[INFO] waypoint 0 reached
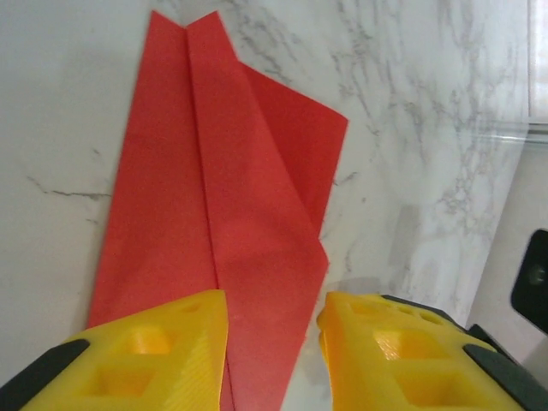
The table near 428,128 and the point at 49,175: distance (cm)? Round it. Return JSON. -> {"value_cm": 23}
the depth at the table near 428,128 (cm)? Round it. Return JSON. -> {"value_cm": 24}
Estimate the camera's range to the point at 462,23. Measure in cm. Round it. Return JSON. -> {"value_cm": 24}
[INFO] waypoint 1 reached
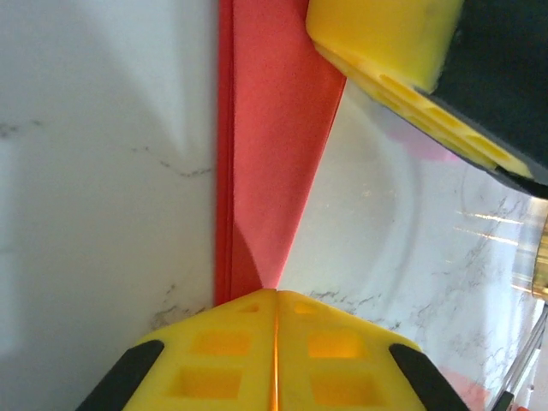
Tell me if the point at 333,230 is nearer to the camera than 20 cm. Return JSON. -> {"value": true}
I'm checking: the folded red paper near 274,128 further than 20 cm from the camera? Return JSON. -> {"value": false}
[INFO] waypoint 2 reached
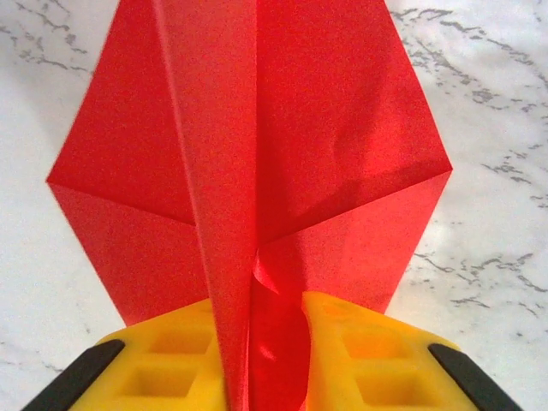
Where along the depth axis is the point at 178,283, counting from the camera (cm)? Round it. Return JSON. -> {"value_cm": 9}
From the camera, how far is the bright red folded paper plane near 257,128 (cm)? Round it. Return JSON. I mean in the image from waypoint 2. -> {"value_cm": 9}
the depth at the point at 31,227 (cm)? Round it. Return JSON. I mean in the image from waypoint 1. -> {"value_cm": 5}
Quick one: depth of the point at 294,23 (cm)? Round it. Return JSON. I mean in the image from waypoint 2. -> {"value_cm": 8}
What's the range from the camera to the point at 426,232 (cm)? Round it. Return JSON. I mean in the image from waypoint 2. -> {"value_cm": 9}
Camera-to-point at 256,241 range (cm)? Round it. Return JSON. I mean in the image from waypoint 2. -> {"value_cm": 9}
